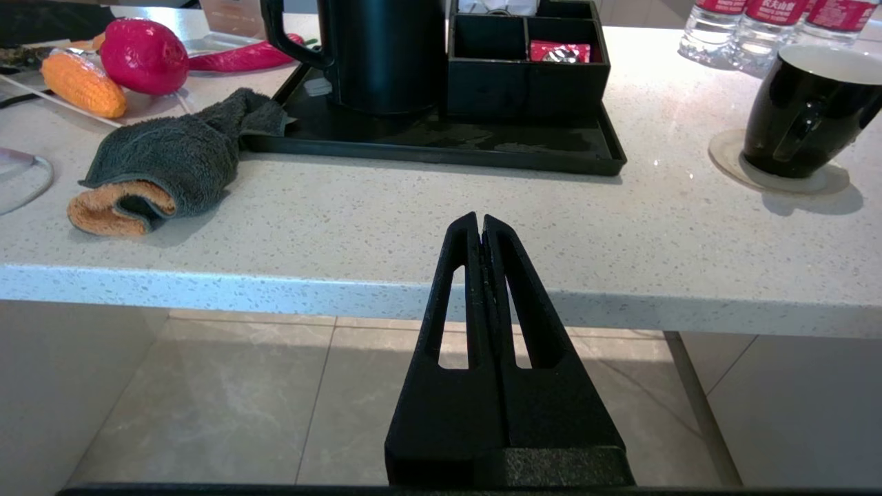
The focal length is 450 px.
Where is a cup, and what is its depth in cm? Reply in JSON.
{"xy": [818, 97], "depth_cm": 35.6}
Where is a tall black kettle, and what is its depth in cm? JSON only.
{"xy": [381, 63], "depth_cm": 44.6}
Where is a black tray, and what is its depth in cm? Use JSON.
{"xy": [574, 147], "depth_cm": 44.4}
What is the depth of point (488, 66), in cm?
45.0
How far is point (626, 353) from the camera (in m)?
1.31
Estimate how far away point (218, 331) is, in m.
1.36
